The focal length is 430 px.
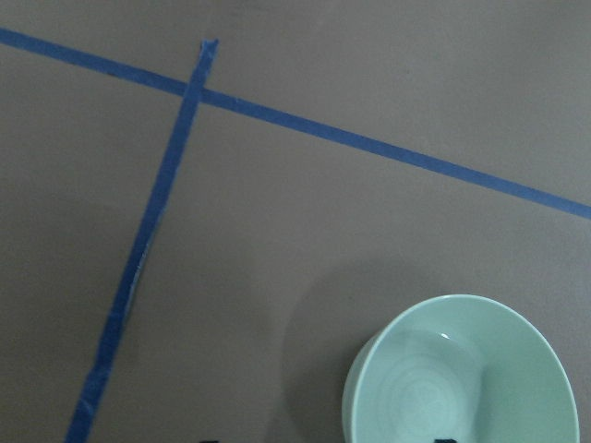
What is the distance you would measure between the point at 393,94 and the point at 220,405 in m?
0.224

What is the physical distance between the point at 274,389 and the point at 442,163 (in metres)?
0.180

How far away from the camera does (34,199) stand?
22.3cm

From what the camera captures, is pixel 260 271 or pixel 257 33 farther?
pixel 257 33

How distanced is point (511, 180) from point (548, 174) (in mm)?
34

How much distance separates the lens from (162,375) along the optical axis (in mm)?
217

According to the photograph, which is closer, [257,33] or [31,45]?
[31,45]

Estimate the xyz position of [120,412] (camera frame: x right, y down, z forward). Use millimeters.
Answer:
(-85, 92, 208)

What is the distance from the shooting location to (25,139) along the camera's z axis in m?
0.230

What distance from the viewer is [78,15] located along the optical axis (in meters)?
0.255

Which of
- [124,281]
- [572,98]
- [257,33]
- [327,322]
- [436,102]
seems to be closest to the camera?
[124,281]

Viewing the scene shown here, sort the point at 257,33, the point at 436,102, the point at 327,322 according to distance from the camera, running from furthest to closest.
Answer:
the point at 436,102
the point at 257,33
the point at 327,322

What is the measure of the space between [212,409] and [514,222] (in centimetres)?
22.7

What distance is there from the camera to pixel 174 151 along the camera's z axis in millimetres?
248

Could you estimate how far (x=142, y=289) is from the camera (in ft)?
0.738

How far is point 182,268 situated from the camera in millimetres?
232

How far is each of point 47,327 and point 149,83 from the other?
0.477 feet

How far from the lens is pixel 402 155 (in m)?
0.284

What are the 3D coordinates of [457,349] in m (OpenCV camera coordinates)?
(0.095, 0.074, 0.252)

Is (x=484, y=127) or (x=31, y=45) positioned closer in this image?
(x=31, y=45)

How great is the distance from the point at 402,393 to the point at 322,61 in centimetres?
21.4

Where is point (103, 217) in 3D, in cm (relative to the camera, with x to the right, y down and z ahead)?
(-10.3, -0.4, 22.9)

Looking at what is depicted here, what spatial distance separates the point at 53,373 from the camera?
0.676 feet
